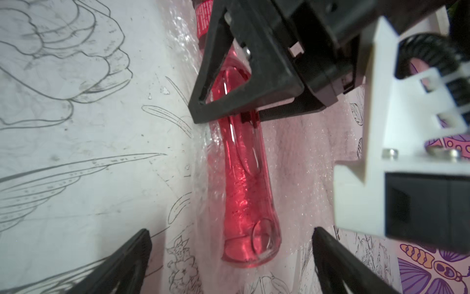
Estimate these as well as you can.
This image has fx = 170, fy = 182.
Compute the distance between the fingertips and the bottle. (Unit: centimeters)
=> 3.3
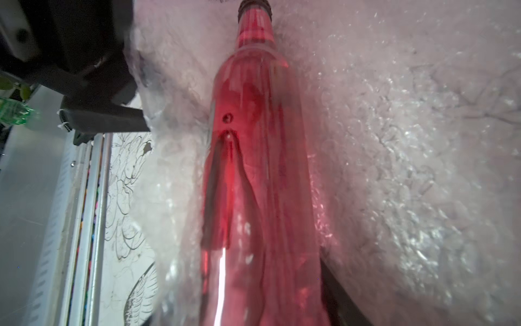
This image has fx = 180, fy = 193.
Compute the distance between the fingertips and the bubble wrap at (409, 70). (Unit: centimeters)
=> 13.1
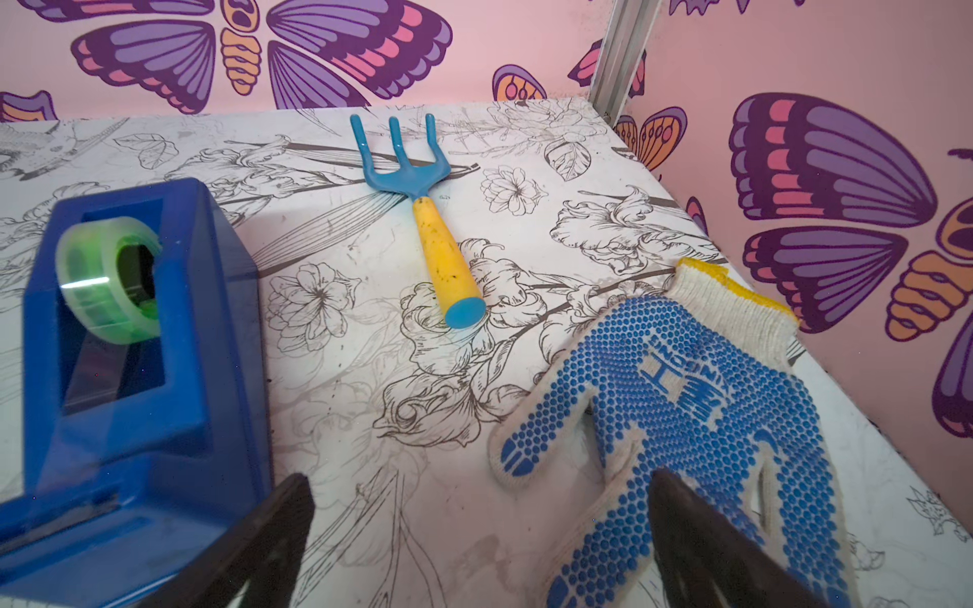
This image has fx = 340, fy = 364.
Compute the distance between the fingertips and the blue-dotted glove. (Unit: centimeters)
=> 14.9
